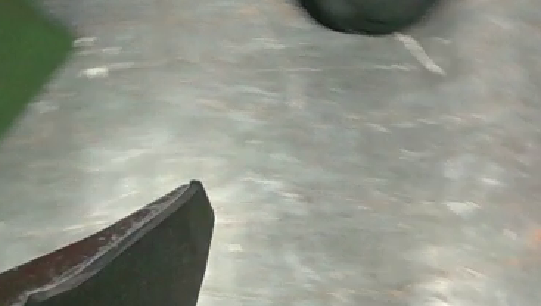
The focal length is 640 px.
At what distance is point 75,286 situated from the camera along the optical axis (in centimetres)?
9.6

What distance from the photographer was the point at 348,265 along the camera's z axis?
0.445 metres

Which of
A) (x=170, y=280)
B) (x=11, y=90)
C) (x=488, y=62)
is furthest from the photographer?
(x=11, y=90)

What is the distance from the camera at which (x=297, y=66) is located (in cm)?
45.4

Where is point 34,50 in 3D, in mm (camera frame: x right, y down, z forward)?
(-149, -67, 447)

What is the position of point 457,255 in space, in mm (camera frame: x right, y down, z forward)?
(130, 72, 431)

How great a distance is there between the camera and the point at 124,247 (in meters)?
0.111

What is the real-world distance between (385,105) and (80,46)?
8.71 inches

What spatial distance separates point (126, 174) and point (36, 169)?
0.064 meters

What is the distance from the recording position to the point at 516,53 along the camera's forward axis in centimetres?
42.5

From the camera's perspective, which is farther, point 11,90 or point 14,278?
point 11,90

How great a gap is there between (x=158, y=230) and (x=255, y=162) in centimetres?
33.5

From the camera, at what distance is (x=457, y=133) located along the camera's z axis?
43.2 cm

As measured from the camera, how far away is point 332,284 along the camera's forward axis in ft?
1.467

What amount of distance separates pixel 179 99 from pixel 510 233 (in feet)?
0.826

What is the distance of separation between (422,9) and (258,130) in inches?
5.61

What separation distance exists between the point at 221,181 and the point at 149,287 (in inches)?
13.48

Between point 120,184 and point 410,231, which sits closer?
point 410,231

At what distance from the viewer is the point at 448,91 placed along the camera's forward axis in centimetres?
43.4

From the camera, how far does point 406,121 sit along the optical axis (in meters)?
0.439

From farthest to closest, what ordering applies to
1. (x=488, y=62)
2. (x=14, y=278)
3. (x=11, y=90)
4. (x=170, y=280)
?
(x=11, y=90), (x=488, y=62), (x=170, y=280), (x=14, y=278)

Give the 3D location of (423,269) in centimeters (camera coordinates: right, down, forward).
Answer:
(10.7, 8.2, 43.5)
